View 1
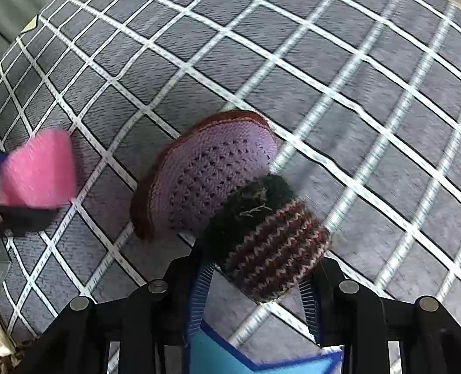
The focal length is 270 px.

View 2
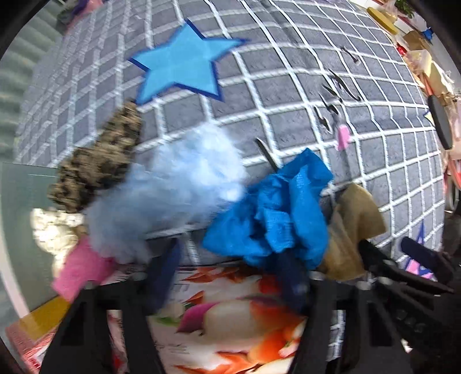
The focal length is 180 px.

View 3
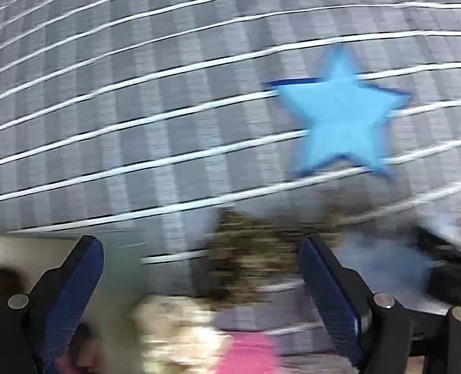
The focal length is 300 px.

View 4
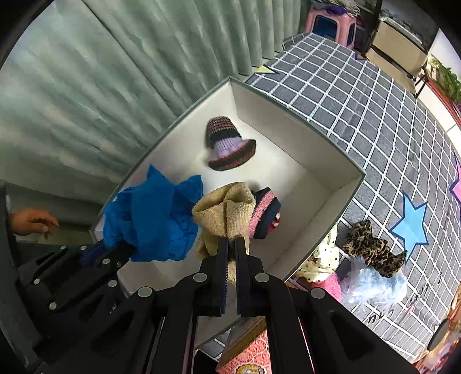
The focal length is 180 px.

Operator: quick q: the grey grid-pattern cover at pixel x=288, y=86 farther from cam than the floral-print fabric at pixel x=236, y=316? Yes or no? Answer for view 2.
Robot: yes
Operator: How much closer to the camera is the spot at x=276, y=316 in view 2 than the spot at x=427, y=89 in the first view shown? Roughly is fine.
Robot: 5 centimeters
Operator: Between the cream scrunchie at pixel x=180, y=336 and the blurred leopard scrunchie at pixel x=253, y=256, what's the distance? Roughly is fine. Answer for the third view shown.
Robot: 8 centimeters
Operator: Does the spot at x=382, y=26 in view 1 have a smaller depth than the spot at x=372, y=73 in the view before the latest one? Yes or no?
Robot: yes
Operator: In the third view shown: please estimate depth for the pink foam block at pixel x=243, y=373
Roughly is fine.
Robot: 18 centimeters
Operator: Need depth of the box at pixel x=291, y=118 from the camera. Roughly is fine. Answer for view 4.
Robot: 18 centimeters
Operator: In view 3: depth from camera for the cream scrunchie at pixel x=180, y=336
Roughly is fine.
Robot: 19 centimeters
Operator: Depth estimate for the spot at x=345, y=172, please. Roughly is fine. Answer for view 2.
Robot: 13 centimeters
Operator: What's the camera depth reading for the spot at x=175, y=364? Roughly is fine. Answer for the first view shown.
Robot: 13 centimeters
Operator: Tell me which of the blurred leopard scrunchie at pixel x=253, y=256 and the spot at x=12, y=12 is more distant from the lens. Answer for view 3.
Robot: the spot at x=12, y=12
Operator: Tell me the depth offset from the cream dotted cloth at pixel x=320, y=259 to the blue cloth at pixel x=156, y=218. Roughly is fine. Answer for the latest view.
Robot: -4 centimeters
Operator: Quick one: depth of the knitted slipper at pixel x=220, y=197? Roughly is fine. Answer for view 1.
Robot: 8 centimeters
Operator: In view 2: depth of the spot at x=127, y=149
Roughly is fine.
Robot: 10 centimeters
